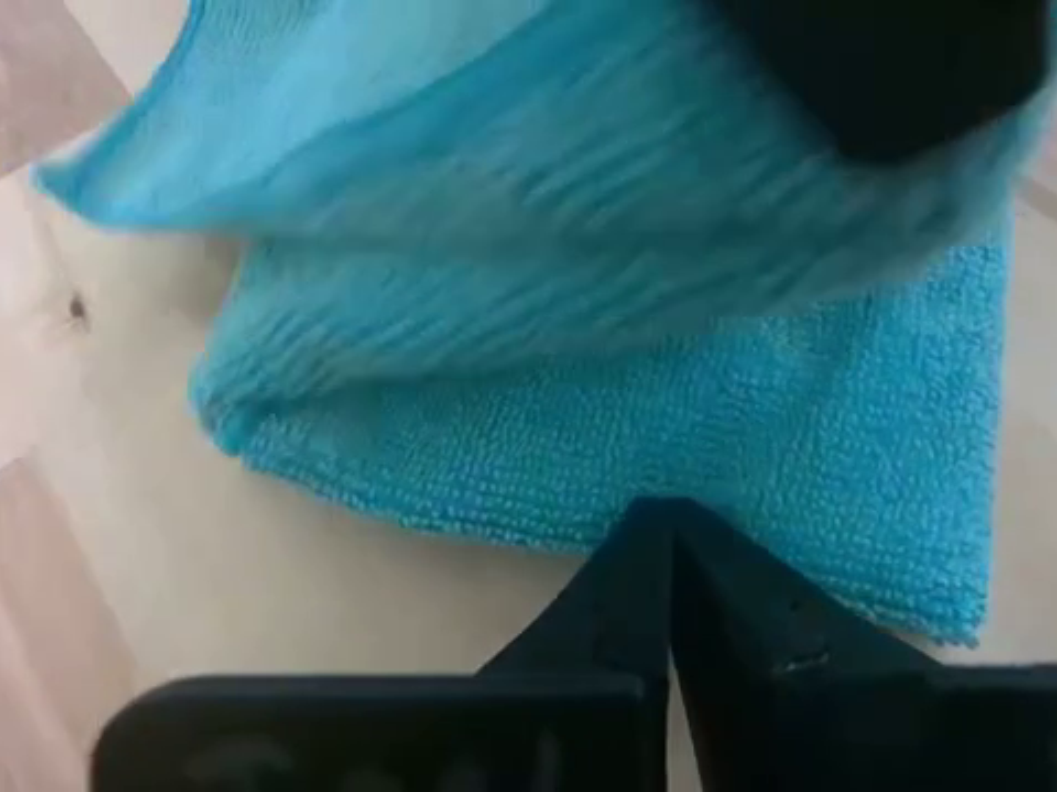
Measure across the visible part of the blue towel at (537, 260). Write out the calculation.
Real size ≈ 17.8 cm
Opposite edges: (72, 163), (999, 358)
Apparent size = √((999 - 72)² + (358 - 163)²) = 947 px
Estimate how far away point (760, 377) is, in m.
0.118
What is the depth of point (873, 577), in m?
0.104
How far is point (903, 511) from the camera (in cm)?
10.7
